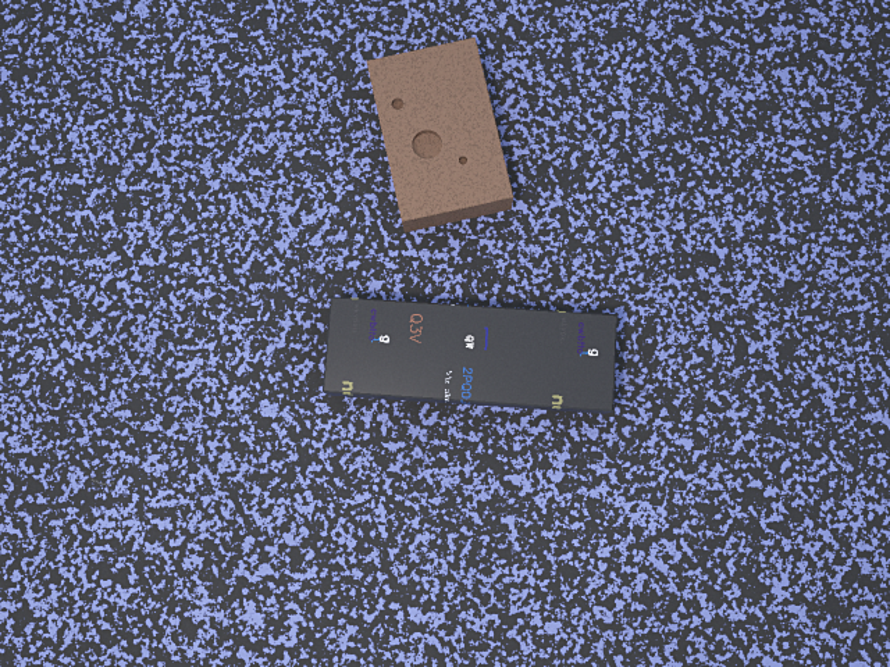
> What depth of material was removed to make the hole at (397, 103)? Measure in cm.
0.4
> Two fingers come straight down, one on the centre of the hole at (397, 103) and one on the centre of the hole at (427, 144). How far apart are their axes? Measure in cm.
2.5
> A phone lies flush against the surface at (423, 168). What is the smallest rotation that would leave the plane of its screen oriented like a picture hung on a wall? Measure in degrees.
90
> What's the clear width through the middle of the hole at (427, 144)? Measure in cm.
1.5
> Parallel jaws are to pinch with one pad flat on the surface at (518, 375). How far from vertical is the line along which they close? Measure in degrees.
0
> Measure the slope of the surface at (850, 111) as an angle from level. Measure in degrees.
0
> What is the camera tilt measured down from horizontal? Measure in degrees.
82
